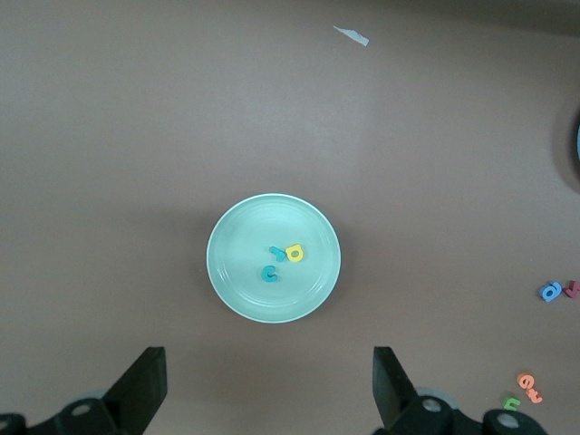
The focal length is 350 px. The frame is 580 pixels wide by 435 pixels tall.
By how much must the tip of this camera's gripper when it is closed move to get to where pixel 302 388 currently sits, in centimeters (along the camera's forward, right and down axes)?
(41.6, 2.6, 21.5)

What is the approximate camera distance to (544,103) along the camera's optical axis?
0.523 metres

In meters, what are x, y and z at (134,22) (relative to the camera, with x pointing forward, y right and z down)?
(0.481, -0.219, -0.276)

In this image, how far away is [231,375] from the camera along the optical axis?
1.875 feet

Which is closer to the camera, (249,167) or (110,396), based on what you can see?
(110,396)

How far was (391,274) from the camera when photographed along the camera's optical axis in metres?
0.555

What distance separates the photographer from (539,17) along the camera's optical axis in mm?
503

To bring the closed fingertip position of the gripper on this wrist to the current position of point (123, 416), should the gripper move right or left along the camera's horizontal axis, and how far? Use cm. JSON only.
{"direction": "left", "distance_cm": 4.5}

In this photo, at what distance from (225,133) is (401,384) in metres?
0.455

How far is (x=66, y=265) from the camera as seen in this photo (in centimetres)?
53.1

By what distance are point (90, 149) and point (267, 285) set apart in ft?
1.081

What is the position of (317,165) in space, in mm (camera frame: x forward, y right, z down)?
(524, 37, -83)

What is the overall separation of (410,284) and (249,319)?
0.863 ft

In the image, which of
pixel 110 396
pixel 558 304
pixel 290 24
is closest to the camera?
pixel 110 396

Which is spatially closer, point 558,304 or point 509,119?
point 509,119

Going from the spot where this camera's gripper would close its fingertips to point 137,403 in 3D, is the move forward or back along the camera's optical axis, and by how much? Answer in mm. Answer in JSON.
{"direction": "back", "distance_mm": 43}

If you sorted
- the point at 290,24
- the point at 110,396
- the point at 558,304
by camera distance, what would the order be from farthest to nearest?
the point at 558,304, the point at 290,24, the point at 110,396

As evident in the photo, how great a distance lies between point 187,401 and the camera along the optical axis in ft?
1.888

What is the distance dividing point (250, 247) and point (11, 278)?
0.368 m

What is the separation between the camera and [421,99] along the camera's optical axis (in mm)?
515

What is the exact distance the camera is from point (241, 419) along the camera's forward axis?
58.5 centimetres

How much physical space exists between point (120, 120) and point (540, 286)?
704mm

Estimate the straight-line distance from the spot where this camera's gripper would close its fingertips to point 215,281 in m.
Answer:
0.372

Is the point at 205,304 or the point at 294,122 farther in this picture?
the point at 205,304

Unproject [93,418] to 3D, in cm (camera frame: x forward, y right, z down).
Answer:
(9.9, -5.7, 5.6)

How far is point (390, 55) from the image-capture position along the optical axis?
0.503m

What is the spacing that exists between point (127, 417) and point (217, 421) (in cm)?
54.5
